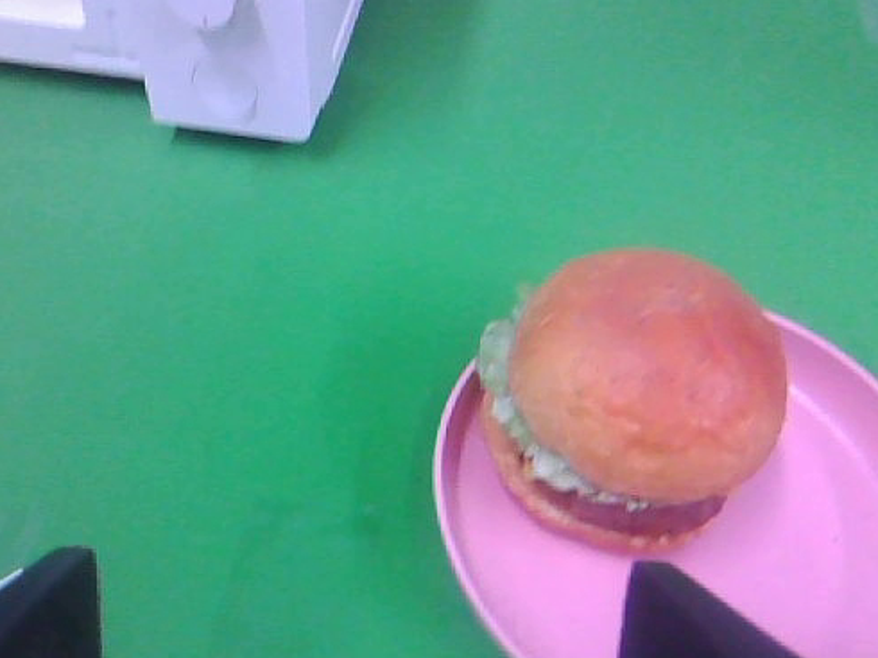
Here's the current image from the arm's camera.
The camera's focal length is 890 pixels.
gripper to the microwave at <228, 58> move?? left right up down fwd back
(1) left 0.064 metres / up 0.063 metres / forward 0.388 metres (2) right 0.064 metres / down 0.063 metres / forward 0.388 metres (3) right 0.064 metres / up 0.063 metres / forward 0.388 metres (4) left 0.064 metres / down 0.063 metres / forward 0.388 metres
1
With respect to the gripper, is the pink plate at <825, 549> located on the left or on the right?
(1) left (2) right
2
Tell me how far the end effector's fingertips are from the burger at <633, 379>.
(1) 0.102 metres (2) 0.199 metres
2
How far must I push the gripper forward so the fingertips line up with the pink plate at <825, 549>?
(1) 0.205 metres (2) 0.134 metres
1
